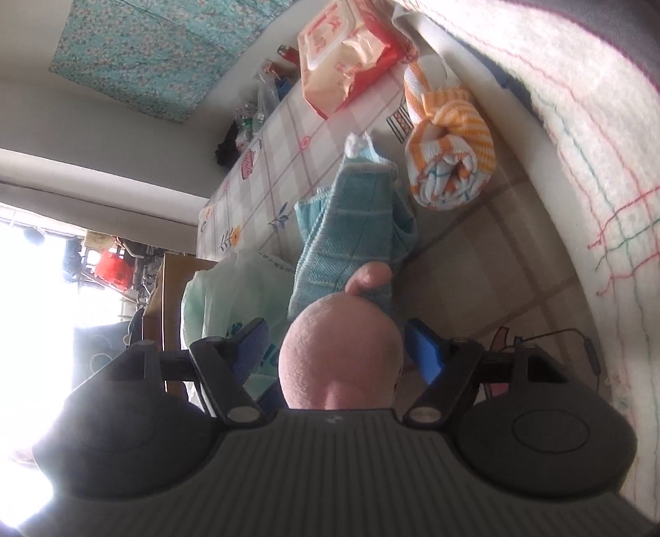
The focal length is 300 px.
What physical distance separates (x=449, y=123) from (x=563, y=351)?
148 millimetres

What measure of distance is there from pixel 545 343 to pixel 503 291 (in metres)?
0.043

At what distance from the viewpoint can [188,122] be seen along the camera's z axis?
1724 millimetres

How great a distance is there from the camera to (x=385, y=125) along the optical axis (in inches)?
10.41

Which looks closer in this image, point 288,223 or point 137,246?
point 288,223

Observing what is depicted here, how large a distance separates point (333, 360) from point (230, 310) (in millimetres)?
184

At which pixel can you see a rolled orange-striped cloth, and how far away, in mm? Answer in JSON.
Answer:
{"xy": [450, 161], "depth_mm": 156}

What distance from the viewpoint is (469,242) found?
190 mm

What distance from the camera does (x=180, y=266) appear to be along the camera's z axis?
1.378 ft

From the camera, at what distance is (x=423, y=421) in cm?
5.5

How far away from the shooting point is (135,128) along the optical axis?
1.478 m

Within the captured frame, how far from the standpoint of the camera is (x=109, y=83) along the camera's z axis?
1.275 m

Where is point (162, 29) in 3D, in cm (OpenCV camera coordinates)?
(-91.6, -117.7, 114.5)

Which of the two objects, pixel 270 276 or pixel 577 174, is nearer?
pixel 577 174

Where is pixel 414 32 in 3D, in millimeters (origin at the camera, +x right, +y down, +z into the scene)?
(74, -203, 230)

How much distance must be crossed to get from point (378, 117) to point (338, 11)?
0.153 m

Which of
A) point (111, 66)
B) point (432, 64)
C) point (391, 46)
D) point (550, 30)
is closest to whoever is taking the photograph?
point (550, 30)

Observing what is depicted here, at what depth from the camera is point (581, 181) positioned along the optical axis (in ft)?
0.340

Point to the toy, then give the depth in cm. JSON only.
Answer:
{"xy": [338, 355], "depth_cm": 11.7}
